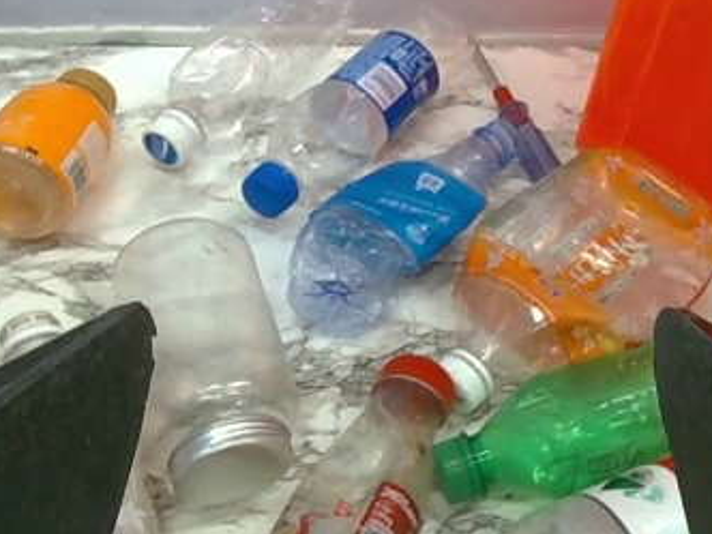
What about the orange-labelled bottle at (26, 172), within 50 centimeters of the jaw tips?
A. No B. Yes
B.
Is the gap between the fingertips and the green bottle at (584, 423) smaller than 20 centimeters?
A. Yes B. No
B.
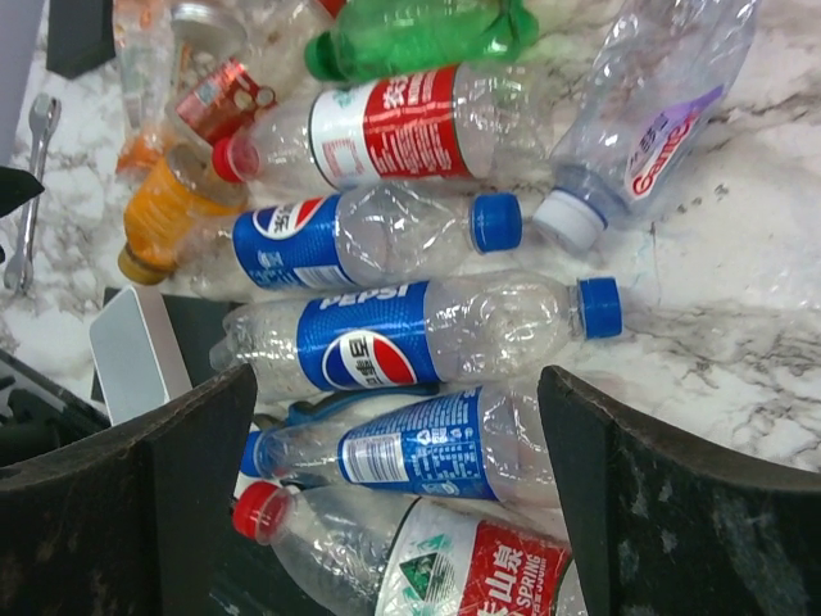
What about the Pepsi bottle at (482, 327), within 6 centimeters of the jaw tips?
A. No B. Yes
A.
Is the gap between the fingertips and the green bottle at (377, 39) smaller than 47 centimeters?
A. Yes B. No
A.
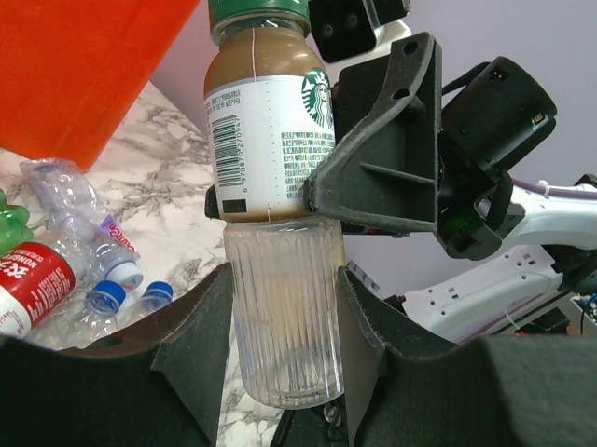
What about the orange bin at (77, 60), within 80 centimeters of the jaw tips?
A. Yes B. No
A.
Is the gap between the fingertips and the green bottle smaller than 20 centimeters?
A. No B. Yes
A.
